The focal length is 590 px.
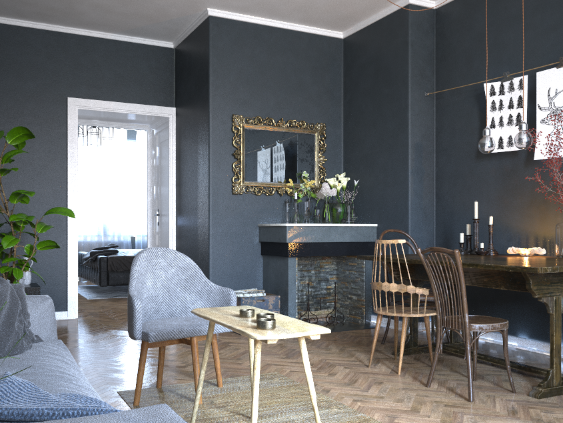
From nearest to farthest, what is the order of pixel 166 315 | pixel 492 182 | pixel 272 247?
pixel 166 315 → pixel 492 182 → pixel 272 247

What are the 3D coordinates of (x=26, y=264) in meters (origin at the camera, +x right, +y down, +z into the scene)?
(-2.19, 0.46, 5.08)

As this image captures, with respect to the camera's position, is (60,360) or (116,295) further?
(116,295)

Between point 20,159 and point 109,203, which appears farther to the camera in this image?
point 109,203

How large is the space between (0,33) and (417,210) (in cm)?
439

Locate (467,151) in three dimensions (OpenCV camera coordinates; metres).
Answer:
(1.60, -0.52, 5.10)

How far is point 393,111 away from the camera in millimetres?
5545

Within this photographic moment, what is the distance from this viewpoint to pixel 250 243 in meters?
5.80

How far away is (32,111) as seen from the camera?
19.7ft

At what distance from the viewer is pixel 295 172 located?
602cm

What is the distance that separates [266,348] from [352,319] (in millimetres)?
1606

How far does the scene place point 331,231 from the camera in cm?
551

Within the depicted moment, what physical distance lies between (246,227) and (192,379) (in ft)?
7.80

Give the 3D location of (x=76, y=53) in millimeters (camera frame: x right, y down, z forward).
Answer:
(-2131, -1635, 6214)

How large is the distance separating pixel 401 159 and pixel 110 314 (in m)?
3.48

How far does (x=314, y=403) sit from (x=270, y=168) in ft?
12.7

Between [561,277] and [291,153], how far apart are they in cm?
325

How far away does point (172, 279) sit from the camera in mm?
3430

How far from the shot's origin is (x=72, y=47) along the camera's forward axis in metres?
6.20

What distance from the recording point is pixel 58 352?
2.51m

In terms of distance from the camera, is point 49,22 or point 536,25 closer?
point 536,25

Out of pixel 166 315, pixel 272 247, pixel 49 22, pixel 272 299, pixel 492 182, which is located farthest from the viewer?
pixel 49 22

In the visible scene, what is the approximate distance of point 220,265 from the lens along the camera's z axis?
222 inches
